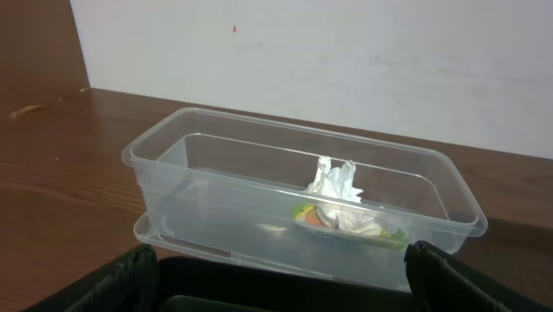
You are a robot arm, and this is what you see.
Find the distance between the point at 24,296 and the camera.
Its depth is about 25.3 centimetres.

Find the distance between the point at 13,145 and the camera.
Its depth is about 45.4 centimetres.

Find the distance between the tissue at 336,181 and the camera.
Its depth is about 34.1 centimetres.

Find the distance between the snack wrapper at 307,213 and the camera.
Its depth is about 24.5 centimetres.

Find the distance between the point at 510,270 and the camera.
Its depth is about 31.3 centimetres.

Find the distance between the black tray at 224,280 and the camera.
Its depth is about 24.9 centimetres.

